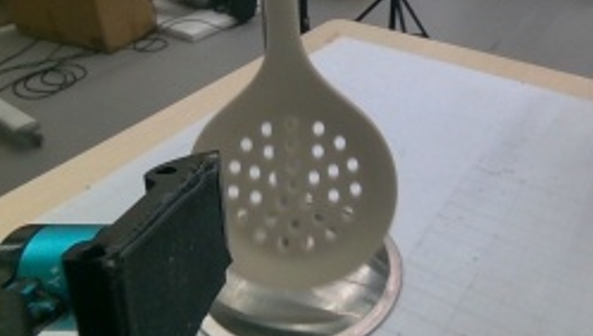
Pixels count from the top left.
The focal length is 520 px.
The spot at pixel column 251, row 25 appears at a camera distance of 243.5cm.
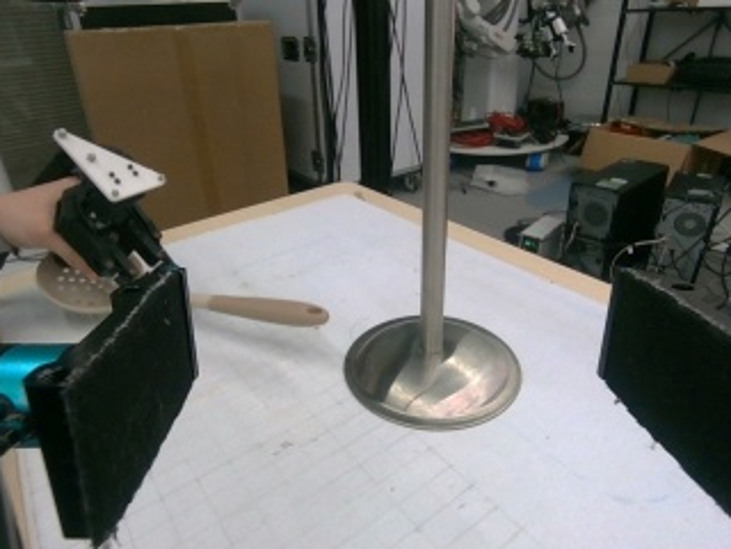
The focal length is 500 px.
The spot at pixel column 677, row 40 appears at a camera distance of 303.9cm.
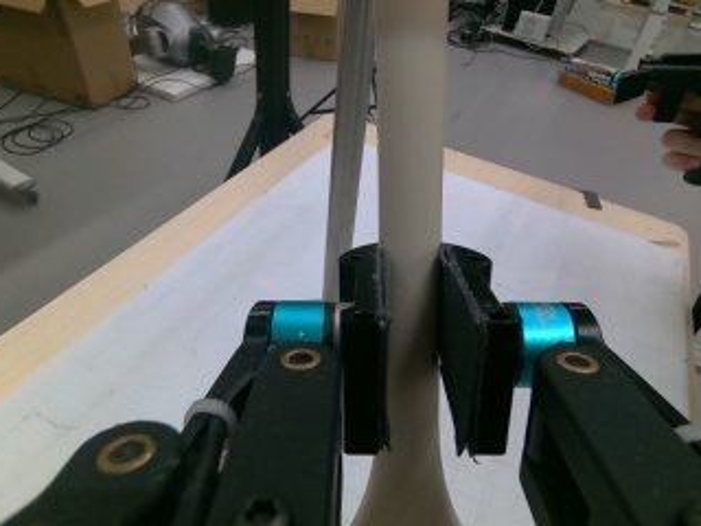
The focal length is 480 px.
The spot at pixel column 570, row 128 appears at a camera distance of 240.6cm.
